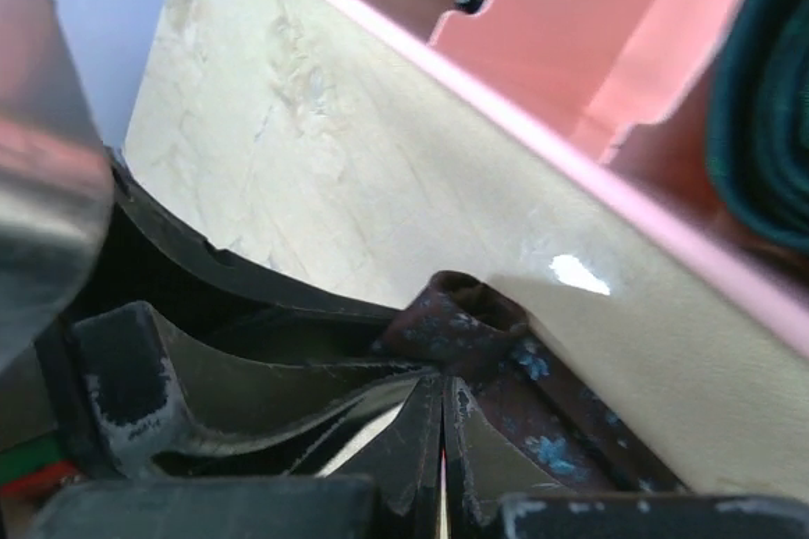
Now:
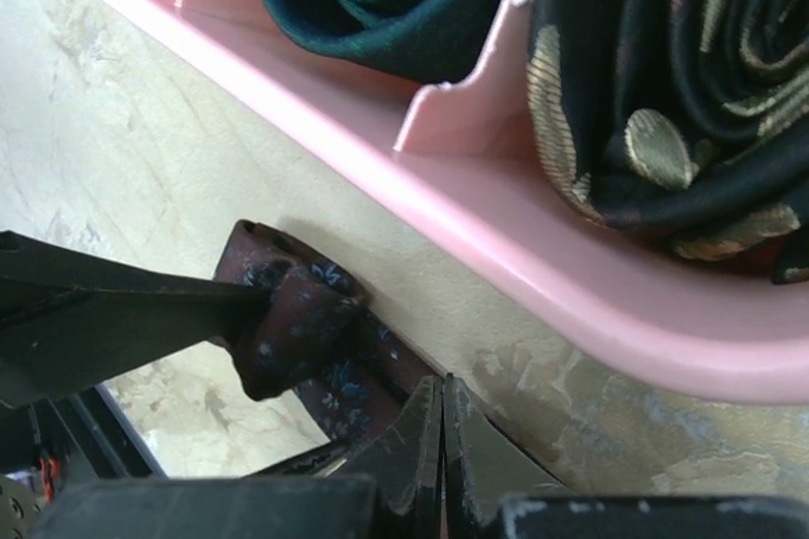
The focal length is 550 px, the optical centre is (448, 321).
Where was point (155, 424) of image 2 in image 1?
hidden
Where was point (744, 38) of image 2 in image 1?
out of view
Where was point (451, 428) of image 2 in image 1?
on the gripper
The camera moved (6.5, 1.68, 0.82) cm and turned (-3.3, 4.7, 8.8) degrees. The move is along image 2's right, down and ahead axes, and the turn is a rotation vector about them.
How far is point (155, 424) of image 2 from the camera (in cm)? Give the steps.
In image 1: hidden, so can't triangulate
Estimated depth ≈ 29.6 cm
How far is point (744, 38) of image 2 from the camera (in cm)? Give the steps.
In image 1: out of view, so can't triangulate
Estimated depth ≈ 7.8 cm
